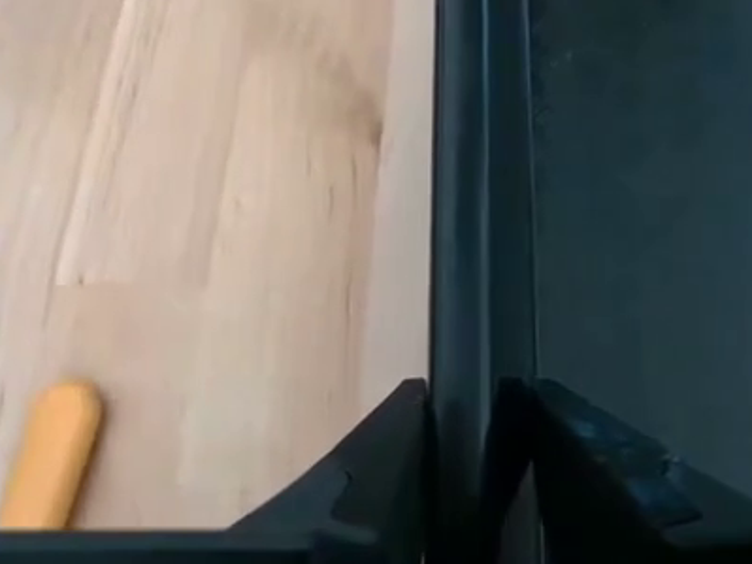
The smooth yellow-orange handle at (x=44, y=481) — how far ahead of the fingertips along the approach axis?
Approximately 1.2 in.
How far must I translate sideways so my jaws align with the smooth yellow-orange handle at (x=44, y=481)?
4.2 in to the left.
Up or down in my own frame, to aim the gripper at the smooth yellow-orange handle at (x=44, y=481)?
Down.
